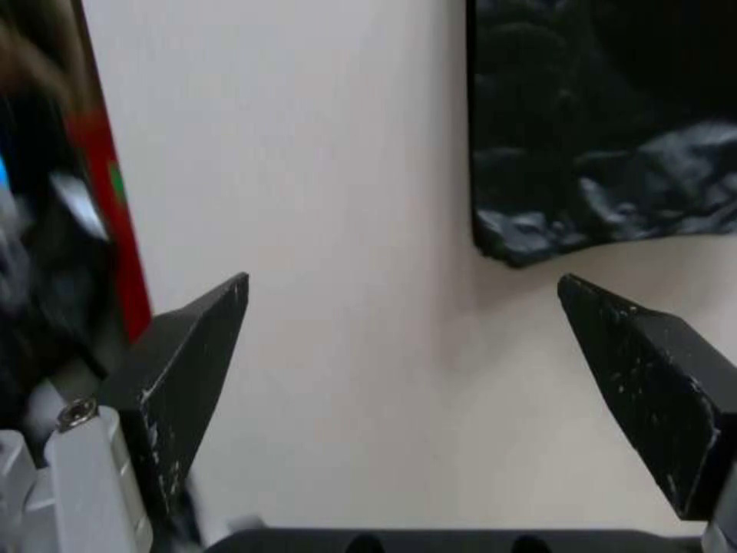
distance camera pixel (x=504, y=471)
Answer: 50.3 cm
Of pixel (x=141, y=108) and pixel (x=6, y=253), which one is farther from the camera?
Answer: pixel (x=6, y=253)
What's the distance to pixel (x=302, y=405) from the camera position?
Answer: 51.0 cm
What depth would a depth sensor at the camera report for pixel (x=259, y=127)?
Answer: 44.1 cm
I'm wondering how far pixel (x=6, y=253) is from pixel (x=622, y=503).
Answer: 94.9 cm
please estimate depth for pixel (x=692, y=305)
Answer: 43.9 cm
